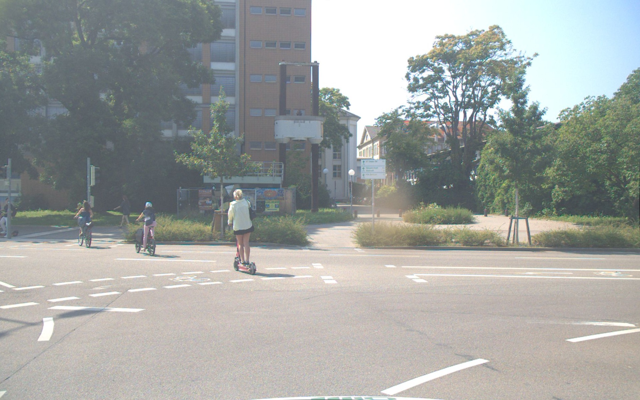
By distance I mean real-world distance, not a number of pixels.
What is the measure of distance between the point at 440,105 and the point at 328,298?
48.4 m

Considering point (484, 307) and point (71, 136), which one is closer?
point (484, 307)

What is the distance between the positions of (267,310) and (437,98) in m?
49.3

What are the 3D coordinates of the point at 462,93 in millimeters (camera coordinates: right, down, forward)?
(12767, -9096, 49886)

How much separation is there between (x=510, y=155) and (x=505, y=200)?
70.9 feet

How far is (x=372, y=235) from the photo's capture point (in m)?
21.4

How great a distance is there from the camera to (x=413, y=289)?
10.1 meters

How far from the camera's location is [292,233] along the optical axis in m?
21.9

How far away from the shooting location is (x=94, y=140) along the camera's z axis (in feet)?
104

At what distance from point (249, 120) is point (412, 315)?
5438 cm

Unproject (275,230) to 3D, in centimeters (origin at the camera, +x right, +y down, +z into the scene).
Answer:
(-206, 132, 2228)

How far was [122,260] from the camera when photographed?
51.7 feet

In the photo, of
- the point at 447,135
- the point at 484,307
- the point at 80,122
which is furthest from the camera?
the point at 447,135

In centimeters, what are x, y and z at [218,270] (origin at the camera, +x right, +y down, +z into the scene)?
(-265, 173, 1330)

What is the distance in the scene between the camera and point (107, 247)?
20.8m

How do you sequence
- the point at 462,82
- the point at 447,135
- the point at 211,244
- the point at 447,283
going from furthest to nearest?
the point at 447,135 → the point at 462,82 → the point at 211,244 → the point at 447,283

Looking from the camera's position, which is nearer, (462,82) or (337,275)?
(337,275)

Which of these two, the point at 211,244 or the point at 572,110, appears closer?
the point at 211,244

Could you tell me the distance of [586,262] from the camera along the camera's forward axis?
1573 centimetres

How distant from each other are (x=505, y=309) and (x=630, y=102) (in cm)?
2248

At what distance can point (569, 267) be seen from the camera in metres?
14.4

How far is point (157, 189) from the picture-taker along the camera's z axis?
3941cm

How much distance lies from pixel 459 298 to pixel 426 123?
47261 mm
